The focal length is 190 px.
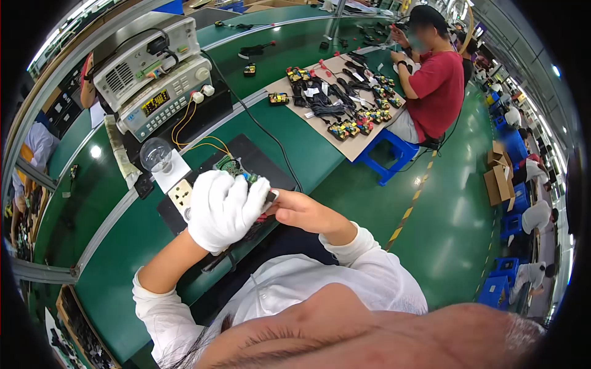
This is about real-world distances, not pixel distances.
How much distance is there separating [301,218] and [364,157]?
117.0cm

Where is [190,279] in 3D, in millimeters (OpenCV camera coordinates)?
(-222, 193, 339)

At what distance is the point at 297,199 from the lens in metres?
0.27

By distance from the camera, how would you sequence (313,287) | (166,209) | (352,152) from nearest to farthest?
(313,287)
(166,209)
(352,152)

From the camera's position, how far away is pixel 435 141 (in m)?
0.90

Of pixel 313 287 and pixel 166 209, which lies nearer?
pixel 313 287

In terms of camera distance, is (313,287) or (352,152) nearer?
(313,287)

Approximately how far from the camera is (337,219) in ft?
0.98

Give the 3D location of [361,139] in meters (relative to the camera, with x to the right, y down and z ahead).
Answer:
(0.206, -0.154, 0.524)

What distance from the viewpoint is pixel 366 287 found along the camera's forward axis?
8.63 inches

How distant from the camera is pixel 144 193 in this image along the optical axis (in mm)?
374

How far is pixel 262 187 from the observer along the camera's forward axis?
20.6cm

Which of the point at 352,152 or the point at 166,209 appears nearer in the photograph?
the point at 166,209

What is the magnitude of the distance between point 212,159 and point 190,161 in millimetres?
64

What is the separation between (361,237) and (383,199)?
1127 mm

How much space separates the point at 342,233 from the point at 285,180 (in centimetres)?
17.5

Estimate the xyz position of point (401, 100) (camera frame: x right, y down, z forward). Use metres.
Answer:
(0.455, -0.381, 0.623)

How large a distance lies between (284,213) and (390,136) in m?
1.09

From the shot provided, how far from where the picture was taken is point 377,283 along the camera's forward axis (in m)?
0.22

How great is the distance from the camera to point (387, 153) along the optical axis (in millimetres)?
1789

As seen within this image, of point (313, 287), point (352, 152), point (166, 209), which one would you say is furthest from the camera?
point (352, 152)

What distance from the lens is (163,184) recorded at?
371 millimetres

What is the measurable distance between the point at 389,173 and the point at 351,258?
3.763 feet
